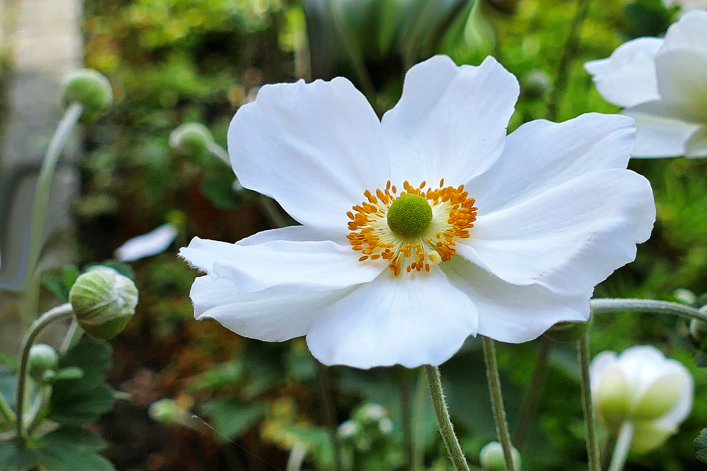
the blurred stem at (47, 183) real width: 0.3 centimeters
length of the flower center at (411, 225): 2.1 centimeters
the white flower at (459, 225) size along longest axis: 7.3 centimeters
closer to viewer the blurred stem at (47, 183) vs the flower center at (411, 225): the flower center
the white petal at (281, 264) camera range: 12.9 centimeters
